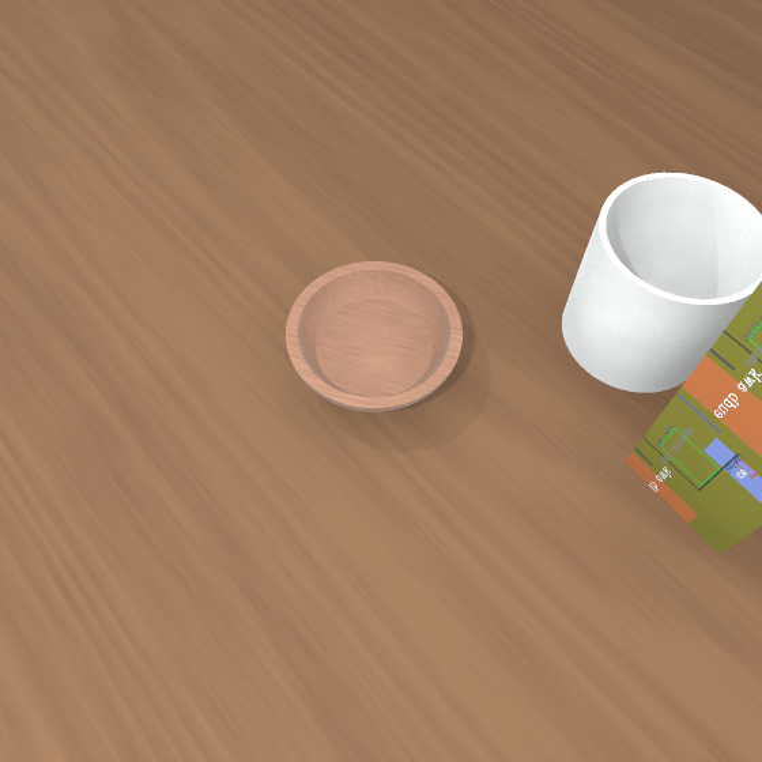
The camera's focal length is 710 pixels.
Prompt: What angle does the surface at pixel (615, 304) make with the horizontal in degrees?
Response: 90°

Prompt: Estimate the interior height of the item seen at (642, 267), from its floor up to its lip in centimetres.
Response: 5.1cm

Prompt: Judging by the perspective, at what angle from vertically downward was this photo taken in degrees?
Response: 30°

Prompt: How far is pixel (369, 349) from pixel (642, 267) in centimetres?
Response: 11.1cm

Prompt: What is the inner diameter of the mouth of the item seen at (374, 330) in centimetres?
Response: 5.5cm

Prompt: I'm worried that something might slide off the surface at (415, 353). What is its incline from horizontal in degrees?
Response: 0°

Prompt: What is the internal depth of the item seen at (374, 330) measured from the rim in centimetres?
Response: 1.1cm

